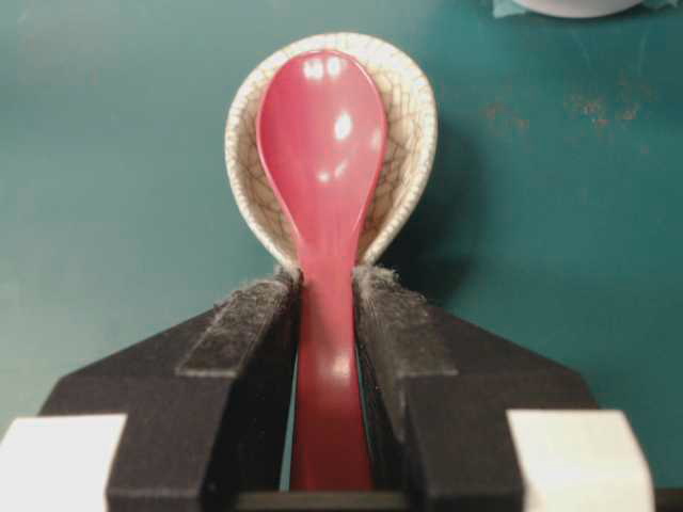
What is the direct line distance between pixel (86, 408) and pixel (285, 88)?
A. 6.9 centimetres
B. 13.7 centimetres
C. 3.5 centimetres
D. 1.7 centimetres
B.

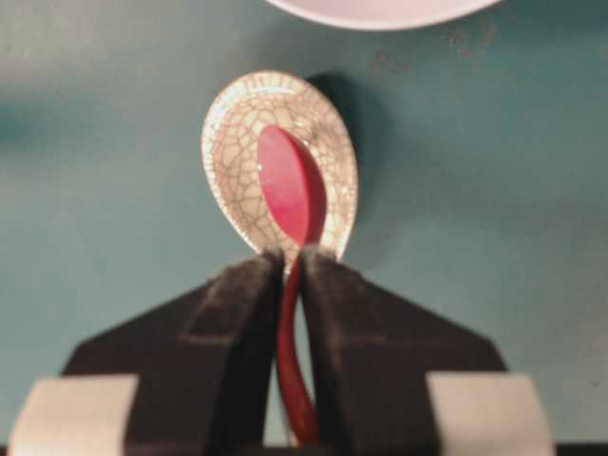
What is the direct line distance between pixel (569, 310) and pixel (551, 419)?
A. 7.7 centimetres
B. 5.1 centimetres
B.

